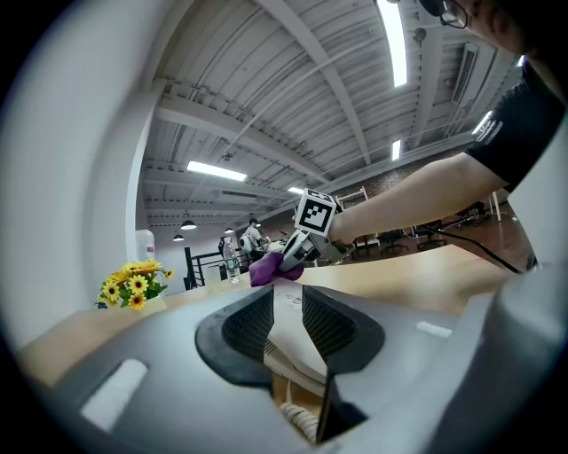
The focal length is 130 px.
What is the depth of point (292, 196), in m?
5.307
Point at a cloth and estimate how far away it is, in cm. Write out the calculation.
Location: (263, 271)
Endpoints: (273, 253), (277, 277)
Apparent size = √((277 − 273)² + (277 − 253)²) = 24 px
Real size ≈ 5.7 cm
Distance from the camera = focal length × real size ÷ apparent size = 130 × 5.7 ÷ 24 = 30.9 cm
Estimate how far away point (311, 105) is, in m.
1.854
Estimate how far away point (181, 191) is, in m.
3.464
